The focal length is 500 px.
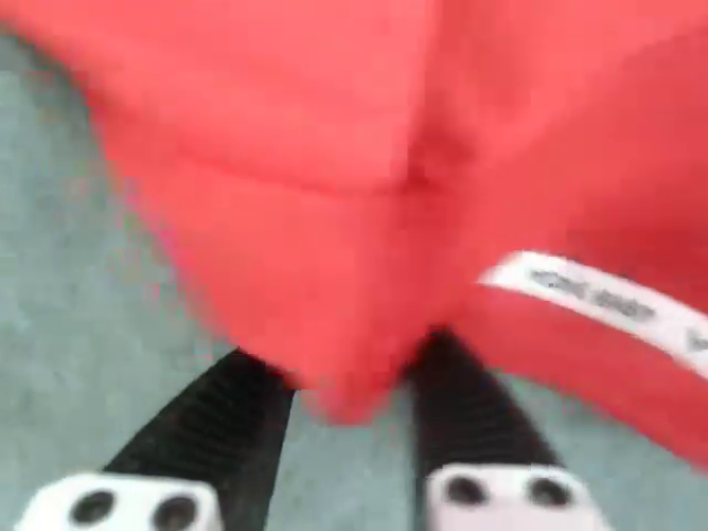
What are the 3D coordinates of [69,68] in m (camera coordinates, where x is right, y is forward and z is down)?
(-0.055, 0.099, -0.038)

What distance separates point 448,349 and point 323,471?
0.06 metres

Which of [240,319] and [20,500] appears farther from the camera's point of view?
[20,500]

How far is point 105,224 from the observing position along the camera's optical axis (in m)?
0.11

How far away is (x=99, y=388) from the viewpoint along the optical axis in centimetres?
13.8

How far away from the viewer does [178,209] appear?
0.11 meters

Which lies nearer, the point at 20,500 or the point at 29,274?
the point at 29,274

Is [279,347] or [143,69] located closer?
[143,69]

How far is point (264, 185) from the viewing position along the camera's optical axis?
4.40 inches

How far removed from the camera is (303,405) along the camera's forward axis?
0.450ft

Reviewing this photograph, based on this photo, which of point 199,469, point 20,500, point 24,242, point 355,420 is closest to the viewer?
point 199,469

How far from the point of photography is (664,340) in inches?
4.84

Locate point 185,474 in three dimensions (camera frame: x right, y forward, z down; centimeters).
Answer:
(-2.6, 8.0, 3.4)

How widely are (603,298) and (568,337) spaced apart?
0.041ft

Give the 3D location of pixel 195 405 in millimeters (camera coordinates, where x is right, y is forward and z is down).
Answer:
(-29, 95, 28)

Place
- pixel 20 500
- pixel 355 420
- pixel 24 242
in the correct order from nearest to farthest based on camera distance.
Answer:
pixel 24 242, pixel 355 420, pixel 20 500

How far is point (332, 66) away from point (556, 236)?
0.06m

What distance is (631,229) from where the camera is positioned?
4.25 inches

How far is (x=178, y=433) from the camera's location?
8.8cm

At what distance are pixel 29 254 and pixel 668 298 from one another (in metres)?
0.15

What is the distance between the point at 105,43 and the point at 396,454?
0.409 feet

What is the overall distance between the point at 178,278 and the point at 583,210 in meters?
0.09

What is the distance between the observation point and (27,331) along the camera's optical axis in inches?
5.10
